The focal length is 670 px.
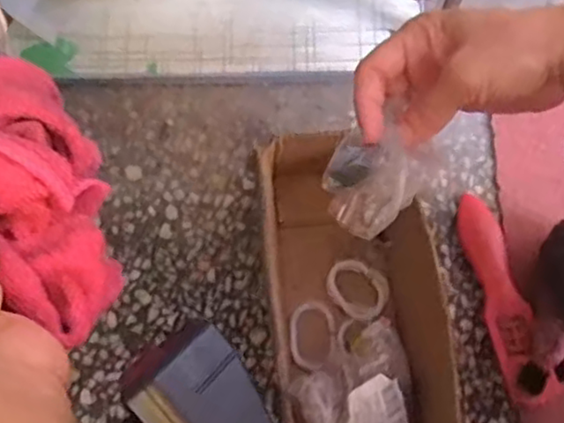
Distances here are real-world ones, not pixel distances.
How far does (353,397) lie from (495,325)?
0.159 m

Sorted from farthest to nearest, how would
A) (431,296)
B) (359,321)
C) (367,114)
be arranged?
1. (359,321)
2. (431,296)
3. (367,114)

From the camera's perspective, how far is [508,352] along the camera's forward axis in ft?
1.837

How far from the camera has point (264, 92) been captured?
0.655 metres

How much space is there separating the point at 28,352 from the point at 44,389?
0.47 inches

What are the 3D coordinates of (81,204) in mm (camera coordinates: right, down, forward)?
(-73, -3, 250)

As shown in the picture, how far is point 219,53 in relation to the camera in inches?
25.06

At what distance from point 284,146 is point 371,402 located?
0.208 m

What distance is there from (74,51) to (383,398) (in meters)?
0.412

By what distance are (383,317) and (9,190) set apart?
1.417 ft

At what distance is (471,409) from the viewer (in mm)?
577

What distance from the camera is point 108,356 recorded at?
0.592 m

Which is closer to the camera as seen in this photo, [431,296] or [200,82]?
[431,296]

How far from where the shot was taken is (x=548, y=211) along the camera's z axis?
619 millimetres

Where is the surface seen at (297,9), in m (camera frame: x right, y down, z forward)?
(0.015, -0.195, 0.640)

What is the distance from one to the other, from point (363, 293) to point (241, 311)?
0.109m

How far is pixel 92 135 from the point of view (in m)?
0.654

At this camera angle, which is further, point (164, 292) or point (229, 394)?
point (164, 292)

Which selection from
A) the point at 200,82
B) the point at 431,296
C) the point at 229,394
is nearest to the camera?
the point at 229,394

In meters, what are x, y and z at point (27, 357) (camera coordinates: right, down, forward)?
(-0.064, 0.037, 0.176)

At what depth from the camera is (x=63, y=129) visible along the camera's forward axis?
0.226 meters

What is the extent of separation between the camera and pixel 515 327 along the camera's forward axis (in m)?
0.571
